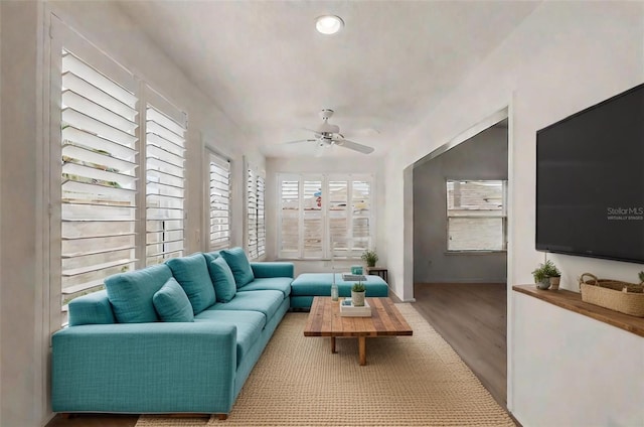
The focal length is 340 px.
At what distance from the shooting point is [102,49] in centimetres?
213

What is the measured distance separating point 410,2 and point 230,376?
252 cm

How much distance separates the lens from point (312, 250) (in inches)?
278

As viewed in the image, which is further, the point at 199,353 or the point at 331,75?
the point at 331,75

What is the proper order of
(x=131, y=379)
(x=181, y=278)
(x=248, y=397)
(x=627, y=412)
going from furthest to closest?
(x=181, y=278) > (x=248, y=397) > (x=131, y=379) > (x=627, y=412)

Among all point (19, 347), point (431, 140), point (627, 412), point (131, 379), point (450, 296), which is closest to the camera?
point (627, 412)

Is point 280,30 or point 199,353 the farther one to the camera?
point 280,30

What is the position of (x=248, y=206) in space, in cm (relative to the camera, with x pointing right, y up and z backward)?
(-119, 11, -541)

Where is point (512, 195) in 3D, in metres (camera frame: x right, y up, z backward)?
(1.27, 0.12, -2.24)

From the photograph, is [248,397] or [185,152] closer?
[248,397]

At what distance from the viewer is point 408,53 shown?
107 inches

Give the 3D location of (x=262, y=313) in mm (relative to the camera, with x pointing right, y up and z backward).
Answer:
(-531, -887, -2975)

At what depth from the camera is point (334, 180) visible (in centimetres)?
711

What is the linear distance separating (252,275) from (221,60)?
104 inches

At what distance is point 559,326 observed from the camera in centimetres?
169

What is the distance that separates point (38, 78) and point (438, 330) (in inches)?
158

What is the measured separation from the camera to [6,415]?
1567 millimetres

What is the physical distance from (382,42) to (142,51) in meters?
1.82

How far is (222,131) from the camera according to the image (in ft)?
14.2

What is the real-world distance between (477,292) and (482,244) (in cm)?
132

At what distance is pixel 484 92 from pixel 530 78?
2.17 ft

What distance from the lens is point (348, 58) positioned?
280cm

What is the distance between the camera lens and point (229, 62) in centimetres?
289
